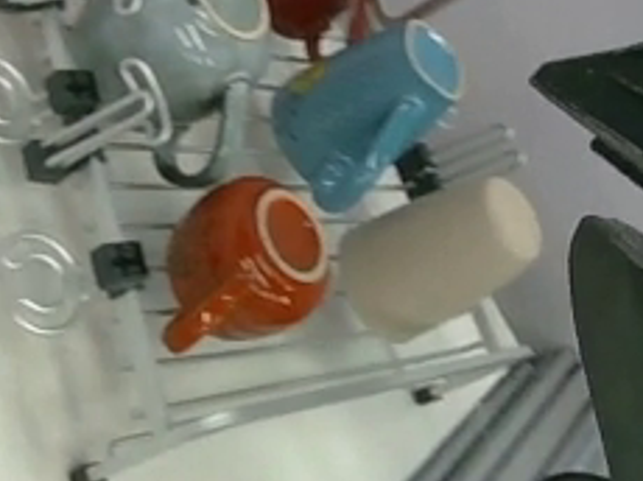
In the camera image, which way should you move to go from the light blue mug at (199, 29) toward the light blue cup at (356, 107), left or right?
right
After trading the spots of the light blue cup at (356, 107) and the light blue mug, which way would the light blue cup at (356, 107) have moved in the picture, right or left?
left
